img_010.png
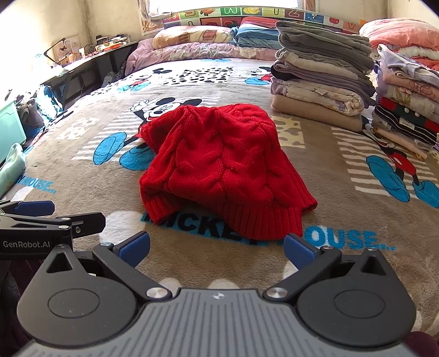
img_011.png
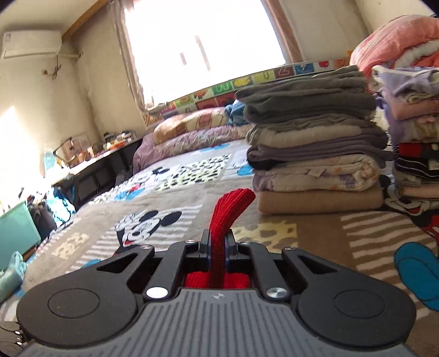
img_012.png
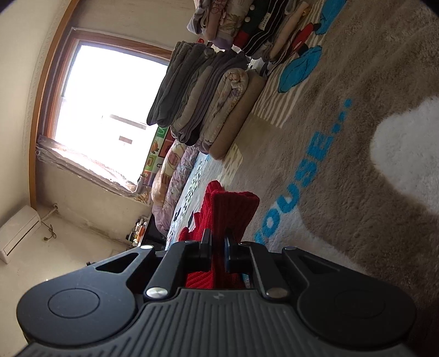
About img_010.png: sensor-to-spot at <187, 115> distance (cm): 27.6
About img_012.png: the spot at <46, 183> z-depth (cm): 200.2
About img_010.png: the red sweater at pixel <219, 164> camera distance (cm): 25.4
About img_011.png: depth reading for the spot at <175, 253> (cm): 8.3
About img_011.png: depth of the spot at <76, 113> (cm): 180.1
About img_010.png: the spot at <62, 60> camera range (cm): 122.1
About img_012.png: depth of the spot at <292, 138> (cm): 21.3
